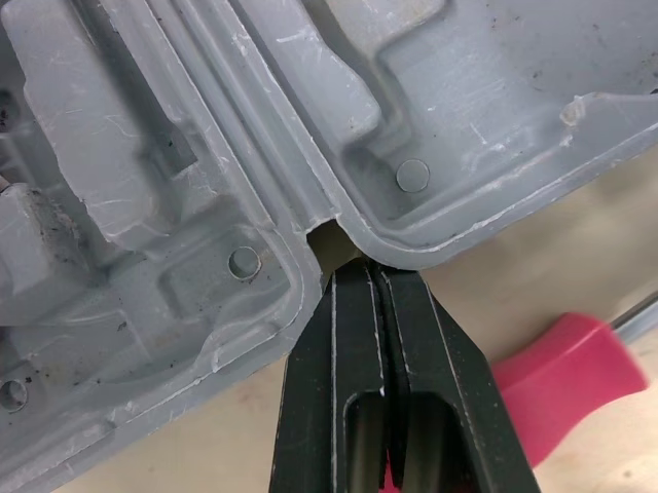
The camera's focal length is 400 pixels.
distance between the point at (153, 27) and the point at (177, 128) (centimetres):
2.3
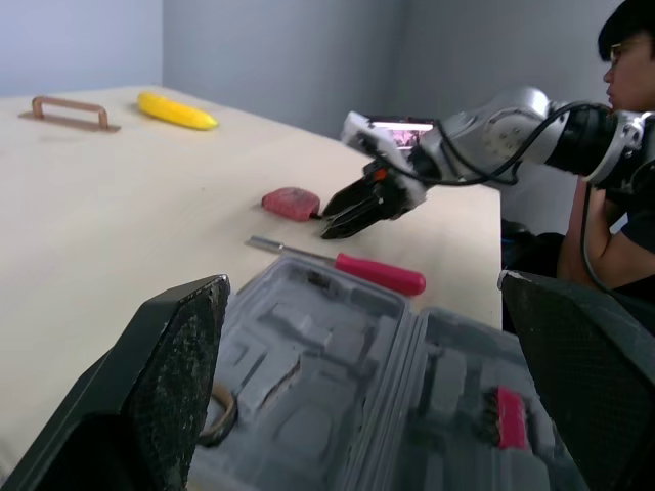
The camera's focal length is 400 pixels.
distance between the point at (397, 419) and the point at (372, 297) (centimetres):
11.4
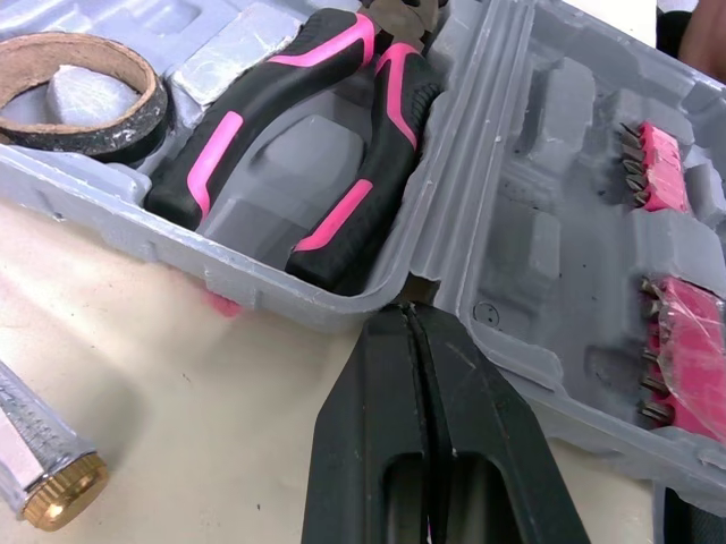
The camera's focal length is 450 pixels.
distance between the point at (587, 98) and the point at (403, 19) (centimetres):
8.0
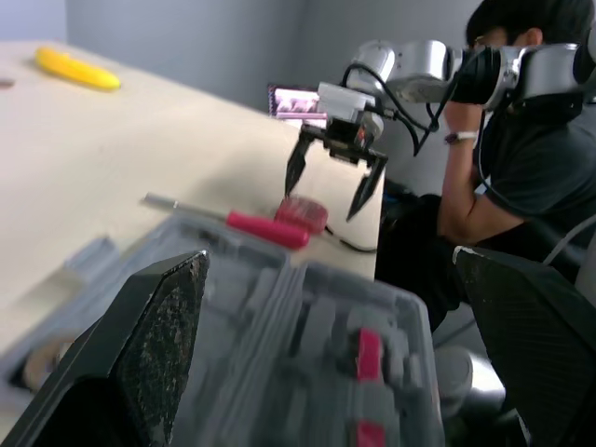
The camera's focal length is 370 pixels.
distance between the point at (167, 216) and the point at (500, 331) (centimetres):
33.3
